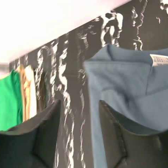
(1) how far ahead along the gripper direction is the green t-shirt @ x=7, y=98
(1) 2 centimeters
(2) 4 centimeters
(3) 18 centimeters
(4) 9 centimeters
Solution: 3
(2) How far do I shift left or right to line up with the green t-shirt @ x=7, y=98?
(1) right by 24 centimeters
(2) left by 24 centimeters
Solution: 2
